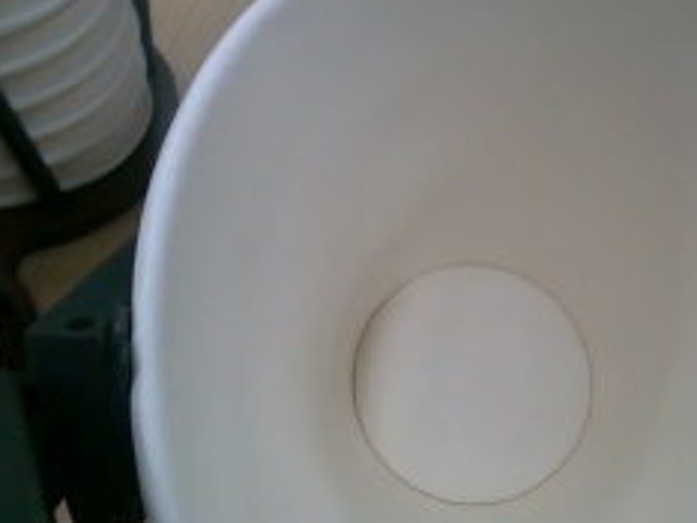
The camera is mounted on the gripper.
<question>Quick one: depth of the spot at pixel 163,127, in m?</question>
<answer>Roughly 0.24 m.</answer>
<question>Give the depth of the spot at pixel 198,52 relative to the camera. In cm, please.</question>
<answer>I'd say 28 cm.</answer>
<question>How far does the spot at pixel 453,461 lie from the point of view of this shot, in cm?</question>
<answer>Depth: 13 cm.</answer>
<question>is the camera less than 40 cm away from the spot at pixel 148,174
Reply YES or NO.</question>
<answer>YES</answer>
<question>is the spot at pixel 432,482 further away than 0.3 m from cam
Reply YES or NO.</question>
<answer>NO</answer>
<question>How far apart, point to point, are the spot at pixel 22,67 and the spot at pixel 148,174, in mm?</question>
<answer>65 mm</answer>
